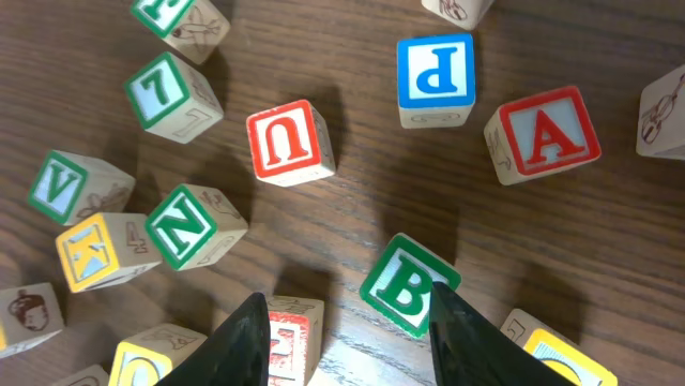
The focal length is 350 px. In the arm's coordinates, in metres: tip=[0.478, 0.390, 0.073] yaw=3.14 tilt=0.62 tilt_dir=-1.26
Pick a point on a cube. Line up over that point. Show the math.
Cube: pixel (396, 288)
Spot straight below the gripper: (362, 297)
Error right in the picture: about 0.013 m
Error up in the picture: about 0.003 m
Picture right, in the arm's axes = (cos(yaw), sin(yaw)) = (cos(3.14), sin(3.14)) = (-1.000, 0.002)
Picture up, in the arm's axes = (-sin(yaw), cos(yaw)) = (-0.002, -1.000)
Move = error right * picture right + error up * picture up = 0.013 * (-1.000, 0.002) + 0.003 * (-0.002, -1.000) = (-0.013, -0.003) m
New position = tip + move = (0.478, 0.390) + (-0.013, -0.003) = (0.465, 0.387) m
Distance to move = sqrt((-0.013)^2 + (-0.003)^2) = 0.013 m
Lined up to begin with (within 0.02 m)? 0.013 < 0.02, so yes
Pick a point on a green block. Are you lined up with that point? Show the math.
Green block: pixel (182, 225)
Spot straight below the gripper: (362, 297)
Error right in the picture: about -0.082 m
Error up in the picture: about 0.028 m
Picture right, in the arm's axes = (cos(yaw), sin(yaw)) = (cos(3.14), sin(3.14)) = (-1.000, 0.002)
Picture up, in the arm's axes = (-sin(yaw), cos(yaw)) = (-0.002, -1.000)
Move = error right * picture right + error up * picture up = -0.082 * (-1.000, 0.002) + 0.028 * (-0.002, -1.000) = (0.082, -0.028) m
New position = tip + move = (0.478, 0.390) + (0.082, -0.028) = (0.560, 0.362) m
Distance to move = sqrt(0.082^2 + (-0.028)^2) = 0.087 m
Lined up (within 0.02 m)? 0.087 >= 0.02, so no
